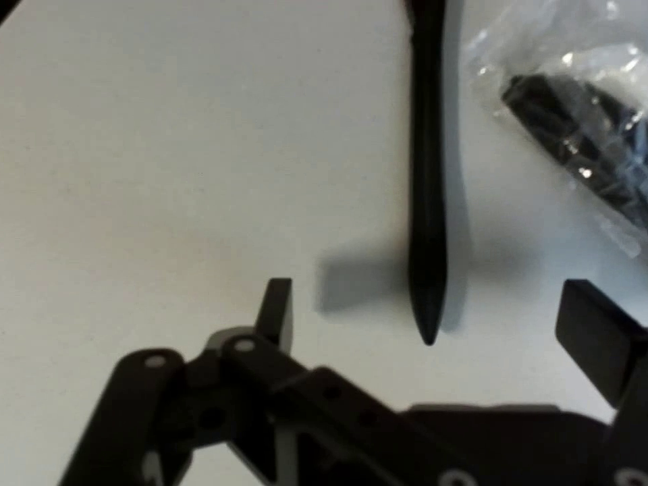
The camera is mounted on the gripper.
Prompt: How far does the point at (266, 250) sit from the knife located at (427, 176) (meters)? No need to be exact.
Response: Just about 0.06 m.

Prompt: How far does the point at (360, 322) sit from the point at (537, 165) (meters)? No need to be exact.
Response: Just about 0.08 m.

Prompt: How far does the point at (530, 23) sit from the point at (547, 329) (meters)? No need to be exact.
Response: Just about 0.11 m.

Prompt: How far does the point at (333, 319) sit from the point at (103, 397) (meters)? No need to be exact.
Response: Just about 0.09 m.

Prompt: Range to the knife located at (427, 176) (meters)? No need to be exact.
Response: Its depth is about 0.16 m.

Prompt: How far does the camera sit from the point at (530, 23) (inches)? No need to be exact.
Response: 6 in or so.

